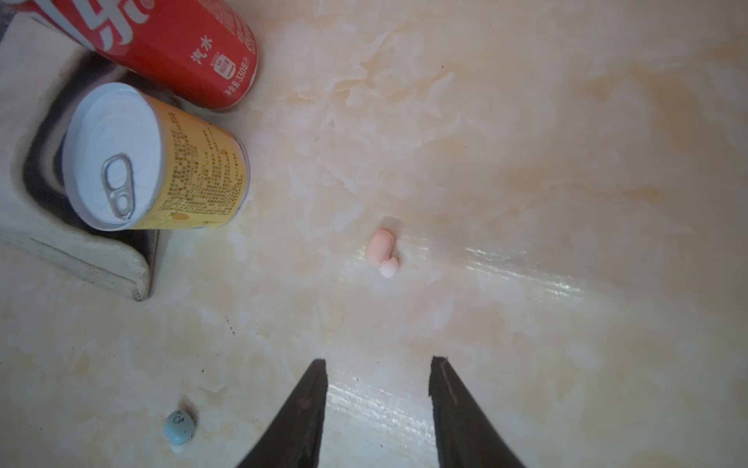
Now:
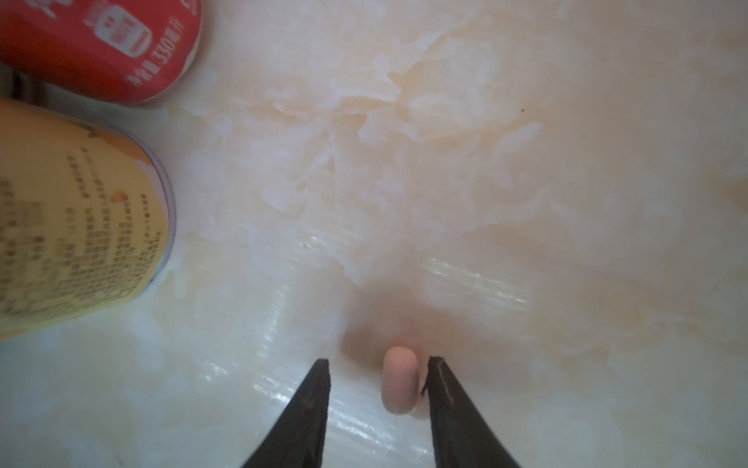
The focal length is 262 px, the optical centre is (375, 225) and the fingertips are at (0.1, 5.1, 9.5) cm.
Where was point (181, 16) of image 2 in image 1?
[248, 55]
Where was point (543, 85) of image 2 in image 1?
[453, 49]
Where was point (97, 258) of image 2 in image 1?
[216, 180]
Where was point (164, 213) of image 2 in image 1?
[244, 166]
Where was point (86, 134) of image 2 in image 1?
[208, 123]
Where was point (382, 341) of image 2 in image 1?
[371, 225]
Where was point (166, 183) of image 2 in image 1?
[244, 151]
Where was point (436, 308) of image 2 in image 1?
[402, 198]
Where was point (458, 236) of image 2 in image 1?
[410, 151]
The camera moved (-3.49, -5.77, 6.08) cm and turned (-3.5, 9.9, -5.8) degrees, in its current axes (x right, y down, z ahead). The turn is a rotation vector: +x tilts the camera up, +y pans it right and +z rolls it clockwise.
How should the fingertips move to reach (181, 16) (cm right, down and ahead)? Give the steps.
Same point in image 1: (248, 55)
Lens distortion: small, but non-square pixels can throw off triangulation
Estimated depth ≈ 8.9 cm
Right of the camera ≈ -6.7 cm
Down from the camera ≈ -6.7 cm
Offset = (right, down, depth) - fingertips = (-6.7, -6.7, 8.9) - (0.1, 5.1, 9.5) = (-6.8, -11.8, -0.6) cm
If I closed now, would that point be between the fingertips? no
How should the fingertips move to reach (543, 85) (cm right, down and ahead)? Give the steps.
Same point in image 1: (453, 49)
Lens distortion: small
Corrected for the turn = (453, 49) rotated by (3.5, -9.9, 5.8) degrees = (426, 40)
Parallax in x = 426 - 543 = -117 px
Pixels from centre = 426 - 375 = 51 px
Depth = (focal length * move right - pixels from centre * move ahead) / parallax = (262 * (-3.49) - 51 * 6.08) / (-117) = (-914.38 - 310.08) / (-117) = -1224.46 / (-117) = 10.5 cm
Right of the camera ≈ 6.8 cm
Down from the camera ≈ -5.2 cm
Offset = (right, down, depth) - fingertips = (6.8, -5.2, 10.5) - (0.1, 5.1, 9.5) = (6.7, -10.3, 1.0) cm
If I closed now, would that point be between the fingertips? no
